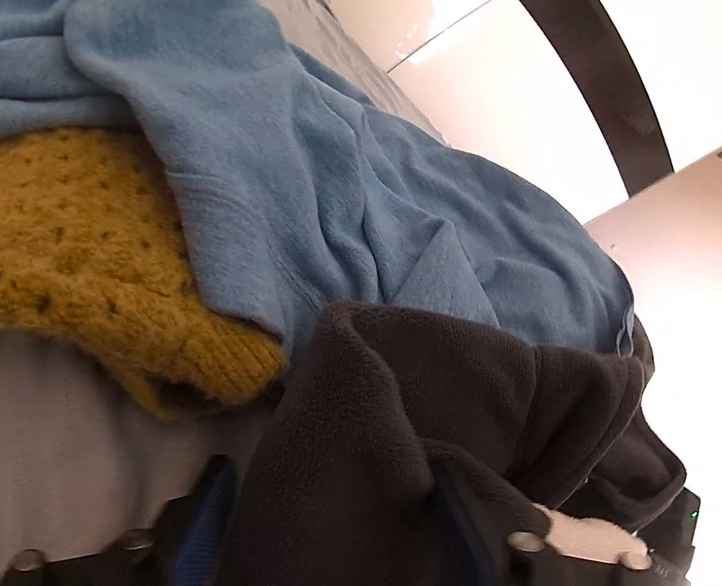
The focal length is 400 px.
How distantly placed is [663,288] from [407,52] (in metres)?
1.660

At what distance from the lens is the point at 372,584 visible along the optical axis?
0.251 ft

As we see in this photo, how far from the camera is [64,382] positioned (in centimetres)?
9.1

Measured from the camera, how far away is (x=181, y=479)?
0.379ft

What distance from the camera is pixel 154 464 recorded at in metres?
0.109

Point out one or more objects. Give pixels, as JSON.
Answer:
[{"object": "light blue fleece garment", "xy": [289, 130]}, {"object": "mustard knitted sweater", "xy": [51, 265]}]

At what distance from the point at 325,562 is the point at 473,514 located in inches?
1.42

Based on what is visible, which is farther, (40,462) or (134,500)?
(134,500)

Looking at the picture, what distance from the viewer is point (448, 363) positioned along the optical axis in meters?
0.112

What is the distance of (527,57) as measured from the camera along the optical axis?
1.022 meters

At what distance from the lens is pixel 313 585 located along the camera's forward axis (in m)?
0.073

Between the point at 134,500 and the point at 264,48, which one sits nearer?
the point at 134,500

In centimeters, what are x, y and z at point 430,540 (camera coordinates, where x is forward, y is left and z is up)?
(8.6, -1.9, -6.2)

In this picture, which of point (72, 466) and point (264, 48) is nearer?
point (72, 466)

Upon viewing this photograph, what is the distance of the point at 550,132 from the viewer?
1.162 m

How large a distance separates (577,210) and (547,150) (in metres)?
0.266

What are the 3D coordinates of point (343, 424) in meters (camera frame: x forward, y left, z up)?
(0.087, 0.004, -0.030)

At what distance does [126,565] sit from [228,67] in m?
0.145
